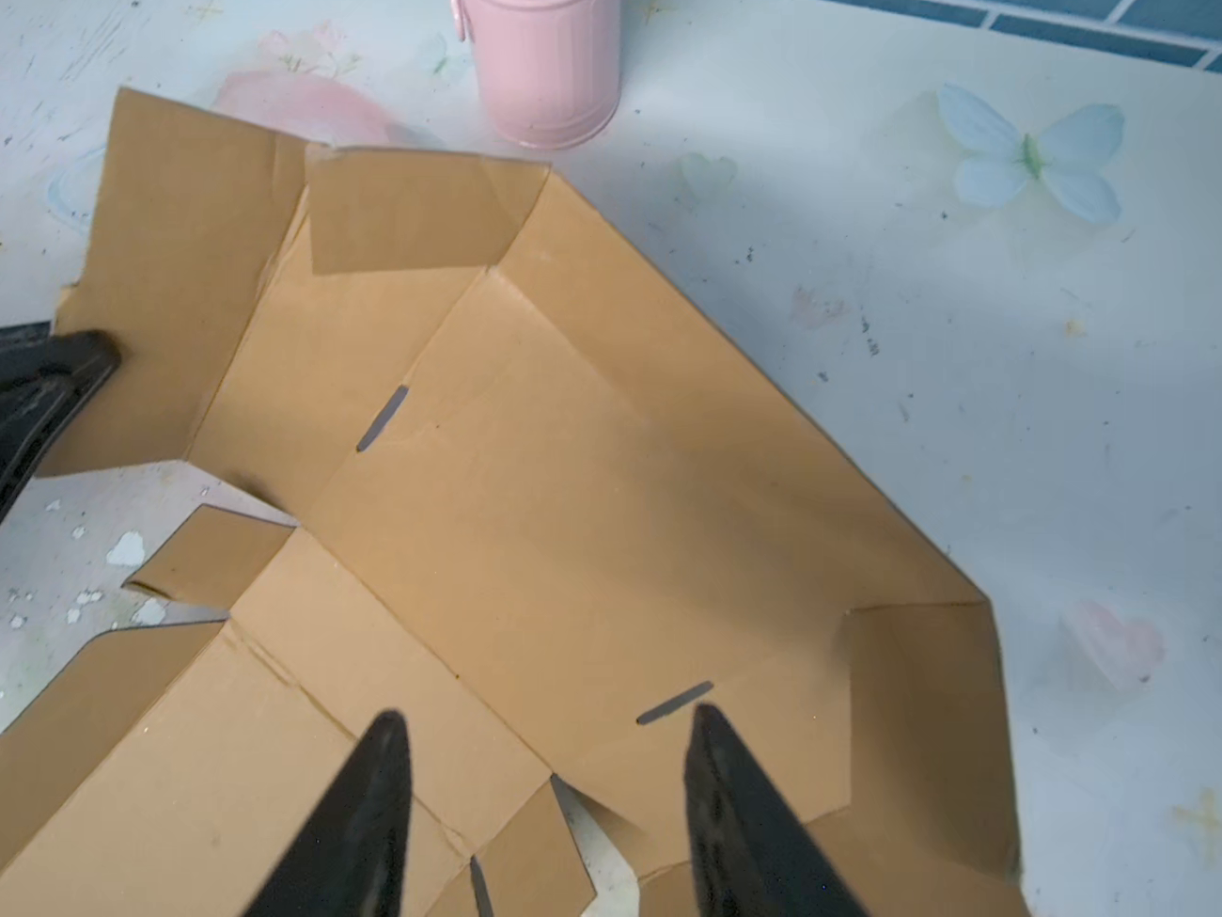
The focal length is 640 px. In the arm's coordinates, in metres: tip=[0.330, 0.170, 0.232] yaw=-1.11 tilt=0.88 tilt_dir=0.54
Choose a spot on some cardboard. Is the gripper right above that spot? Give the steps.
Cardboard: at (588, 543)
Spot straight below the gripper: (572, 700)
Error right in the picture ≈ 0.009 m
Error up in the picture ≈ 0.047 m
Picture right, in the arm's axes = (cos(yaw), sin(yaw)) = (cos(-1.11), sin(-1.11)) = (0.445, -0.896)
Picture up, in the arm's axes = (-sin(yaw), cos(yaw)) = (0.896, 0.445)
Move = error right · picture right + error up · picture up = 0.009 · (0.445, -0.896) + 0.047 · (0.896, 0.445) = (0.046, 0.013) m
Goal = tip + move = (0.330, 0.170) + (0.046, 0.013) = (0.376, 0.183) m
Distance to move = √(0.046² + 0.013²) = 0.048 m
Lined up (within 0.02 m)? 0.048 ≥ 0.02, so no
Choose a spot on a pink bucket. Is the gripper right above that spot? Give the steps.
Pink bucket: at (538, 21)
Spot straight below the gripper: (572, 700)
Error right in the picture ≈ -0.008 m
Error up in the picture ≈ 0.298 m
Picture right, in the arm's axes = (cos(yaw), sin(yaw)) = (cos(-1.11), sin(-1.11)) = (0.445, -0.896)
Picture up, in the arm's axes = (-sin(yaw), cos(yaw)) = (0.896, 0.445)
Move = error right · picture right + error up · picture up = -0.008 · (0.445, -0.896) + 0.298 · (0.896, 0.445) = (0.263, 0.140) m
Goal = tip + move = (0.330, 0.170) + (0.263, 0.140) = (0.593, 0.310) m
Distance to move = √(0.263² + 0.140²) = 0.298 m
Lined up (within 0.02 m)? 0.298 ≥ 0.02, so no
